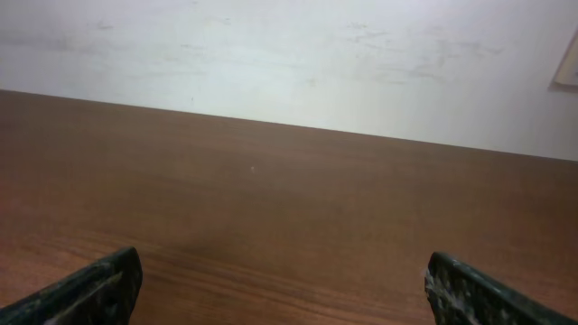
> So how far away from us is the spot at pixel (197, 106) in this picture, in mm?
666 mm
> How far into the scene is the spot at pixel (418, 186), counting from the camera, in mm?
455 mm
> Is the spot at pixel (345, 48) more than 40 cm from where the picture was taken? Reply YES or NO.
YES
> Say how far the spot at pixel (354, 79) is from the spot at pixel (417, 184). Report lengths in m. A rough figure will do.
0.24 m
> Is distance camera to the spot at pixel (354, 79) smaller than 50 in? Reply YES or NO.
YES
